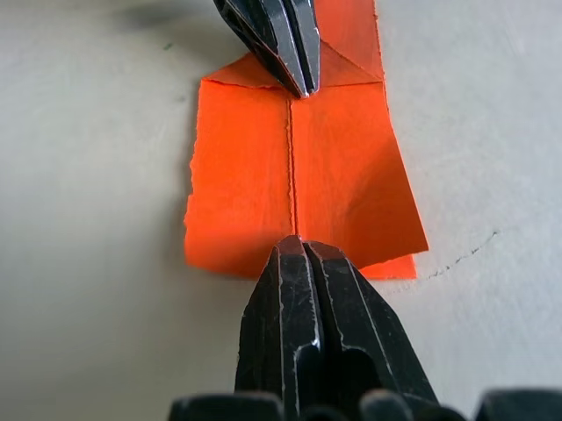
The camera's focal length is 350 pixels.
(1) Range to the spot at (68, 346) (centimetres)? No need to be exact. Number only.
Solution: 9
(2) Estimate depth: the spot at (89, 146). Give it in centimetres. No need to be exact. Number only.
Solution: 11
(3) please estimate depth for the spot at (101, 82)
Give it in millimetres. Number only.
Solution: 125
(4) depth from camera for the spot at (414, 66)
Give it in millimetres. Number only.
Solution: 135
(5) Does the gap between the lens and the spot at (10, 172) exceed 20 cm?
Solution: No
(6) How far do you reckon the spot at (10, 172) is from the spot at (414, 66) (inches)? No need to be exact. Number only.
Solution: 6
